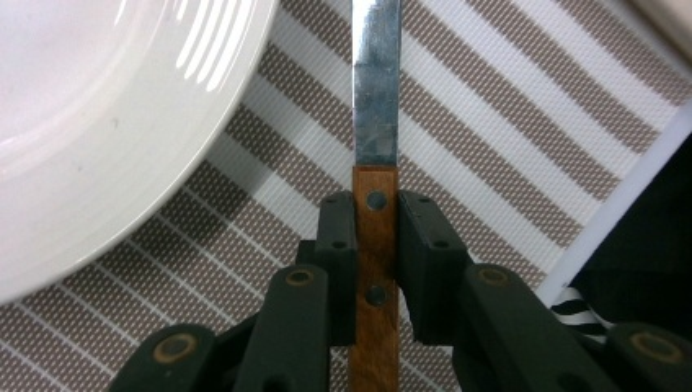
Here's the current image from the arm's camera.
Q1. distance the striped mat at (x=505, y=105) and the white plate at (x=105, y=115)
Give it in centimeters. Number only.
A1. 13

Q2. Depth-wise, the striped mat at (x=505, y=105) or the white plate at (x=105, y=115): which comes first?
A2. white plate

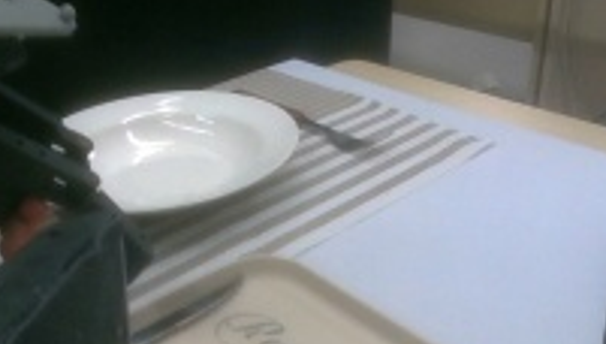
Q3. distance pixel (x=568, y=167) and pixel (x=477, y=242)
Give it in centimeters. Number only.
A3. 14

Q4. Depth-wise, the blade at (x=182, y=318) or pixel (x=477, y=242): which comes first?
A4. blade at (x=182, y=318)

